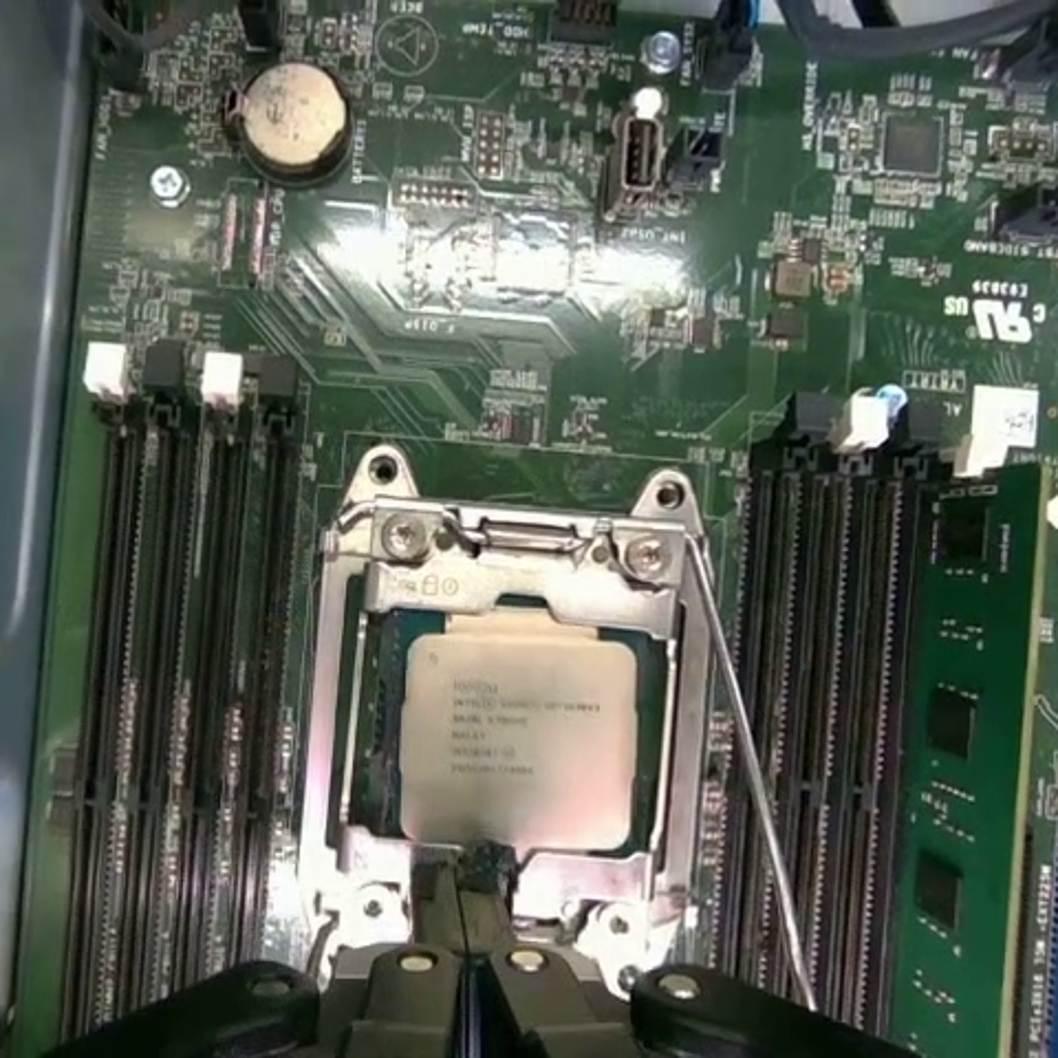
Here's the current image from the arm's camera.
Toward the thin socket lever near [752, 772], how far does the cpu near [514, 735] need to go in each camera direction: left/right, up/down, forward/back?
Right by 47 millimeters; down by 9 millimeters; forward by 7 millimeters
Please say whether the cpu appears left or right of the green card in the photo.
Left
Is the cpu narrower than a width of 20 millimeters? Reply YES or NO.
NO
